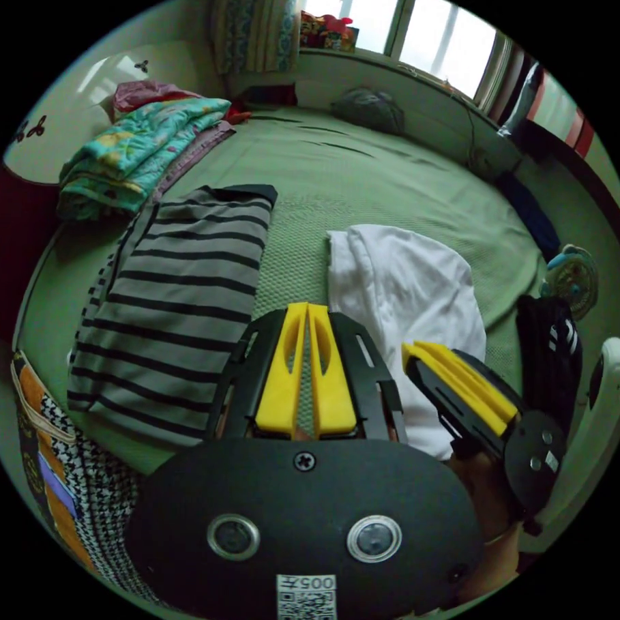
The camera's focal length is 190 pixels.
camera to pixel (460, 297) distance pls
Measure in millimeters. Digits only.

302

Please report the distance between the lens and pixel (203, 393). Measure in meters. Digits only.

0.196

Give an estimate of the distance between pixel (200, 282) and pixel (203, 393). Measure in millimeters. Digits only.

141

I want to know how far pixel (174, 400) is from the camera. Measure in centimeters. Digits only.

18.6

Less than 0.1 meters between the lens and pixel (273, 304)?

No.

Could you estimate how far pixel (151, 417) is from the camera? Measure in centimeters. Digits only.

17.4

